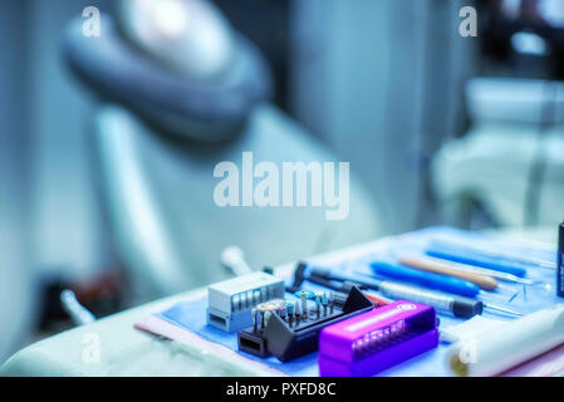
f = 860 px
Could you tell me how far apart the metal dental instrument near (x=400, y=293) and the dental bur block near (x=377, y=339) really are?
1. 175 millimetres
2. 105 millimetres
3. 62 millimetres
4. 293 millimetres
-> 2
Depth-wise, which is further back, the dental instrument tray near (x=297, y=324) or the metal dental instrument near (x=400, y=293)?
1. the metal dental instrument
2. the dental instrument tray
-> 1
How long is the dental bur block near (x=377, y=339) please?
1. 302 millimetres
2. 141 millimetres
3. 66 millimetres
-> 3
